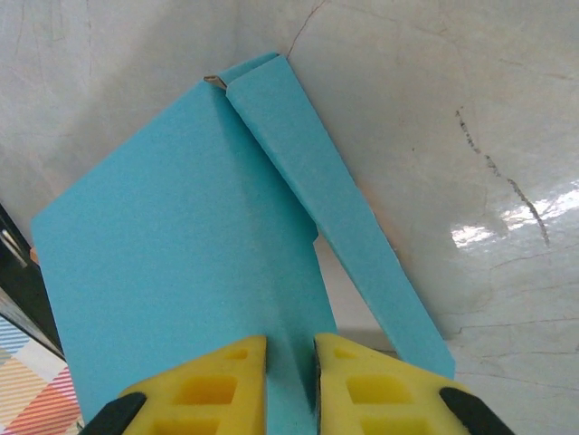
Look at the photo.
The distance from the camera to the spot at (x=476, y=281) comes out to 11.7 cm.
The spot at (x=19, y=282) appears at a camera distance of 38.7 cm.
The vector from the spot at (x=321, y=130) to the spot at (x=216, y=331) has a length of 6.7 cm.
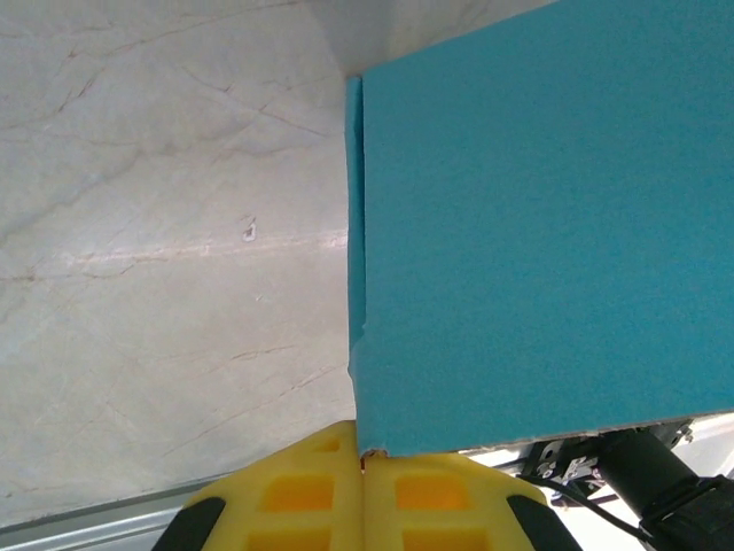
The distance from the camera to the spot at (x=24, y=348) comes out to 19.4 cm.
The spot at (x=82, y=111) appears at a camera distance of 15.7 cm.
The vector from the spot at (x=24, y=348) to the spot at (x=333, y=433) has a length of 18.0 cm.
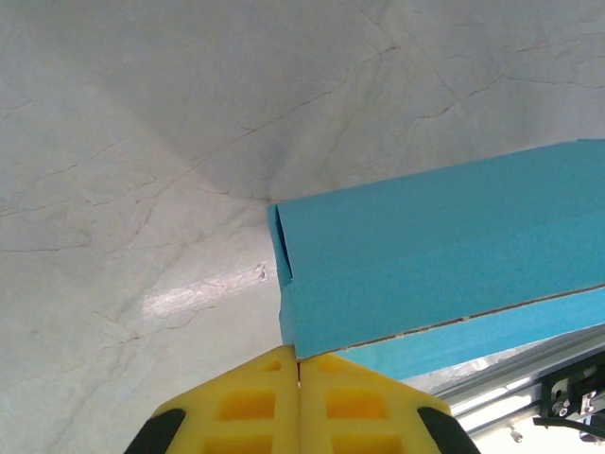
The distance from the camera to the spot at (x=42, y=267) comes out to 20.5 cm.
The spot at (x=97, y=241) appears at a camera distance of 20.8 cm.
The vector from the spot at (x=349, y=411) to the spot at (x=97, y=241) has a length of 18.5 cm.
